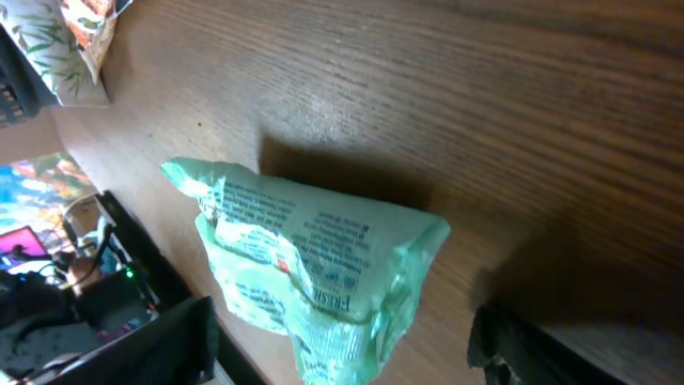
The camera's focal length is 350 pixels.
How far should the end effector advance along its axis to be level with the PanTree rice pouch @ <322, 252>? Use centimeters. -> Approximately 0.6 centimeters.
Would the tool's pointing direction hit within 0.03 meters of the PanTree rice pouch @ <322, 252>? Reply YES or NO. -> YES
